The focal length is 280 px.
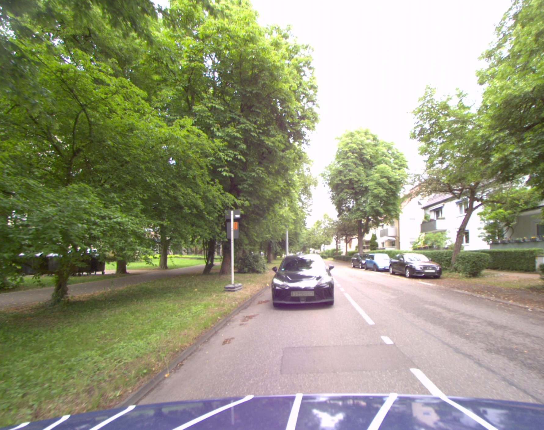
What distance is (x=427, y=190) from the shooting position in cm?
1597

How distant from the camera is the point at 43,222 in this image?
4610 millimetres

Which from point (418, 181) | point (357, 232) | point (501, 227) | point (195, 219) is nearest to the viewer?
point (195, 219)

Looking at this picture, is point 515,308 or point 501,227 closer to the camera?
point 515,308

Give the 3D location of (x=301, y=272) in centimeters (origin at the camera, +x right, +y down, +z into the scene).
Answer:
(98, 184, 871)

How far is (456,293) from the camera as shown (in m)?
9.65

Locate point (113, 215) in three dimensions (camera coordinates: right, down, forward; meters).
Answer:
(-3.29, 0.06, 6.29)

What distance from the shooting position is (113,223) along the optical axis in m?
5.59

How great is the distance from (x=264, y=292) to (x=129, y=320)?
6.05 meters

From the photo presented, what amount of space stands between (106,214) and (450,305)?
363 inches

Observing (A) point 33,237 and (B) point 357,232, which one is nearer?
(A) point 33,237

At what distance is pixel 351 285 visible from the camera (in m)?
12.9

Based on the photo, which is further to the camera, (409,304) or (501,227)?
(501,227)

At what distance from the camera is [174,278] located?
1632 centimetres

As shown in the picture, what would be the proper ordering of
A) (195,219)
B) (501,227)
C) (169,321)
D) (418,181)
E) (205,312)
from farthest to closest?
(501,227), (418,181), (195,219), (205,312), (169,321)

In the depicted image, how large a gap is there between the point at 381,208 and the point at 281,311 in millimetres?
24486

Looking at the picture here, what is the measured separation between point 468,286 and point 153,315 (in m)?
12.9

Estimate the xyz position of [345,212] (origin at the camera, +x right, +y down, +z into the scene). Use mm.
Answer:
(11013, -364, 40773)

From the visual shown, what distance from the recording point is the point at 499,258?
16.7 metres

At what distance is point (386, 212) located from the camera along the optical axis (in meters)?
34.8

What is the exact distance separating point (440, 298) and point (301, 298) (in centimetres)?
509

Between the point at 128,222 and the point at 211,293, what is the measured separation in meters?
5.12

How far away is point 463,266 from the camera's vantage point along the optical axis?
1424 centimetres
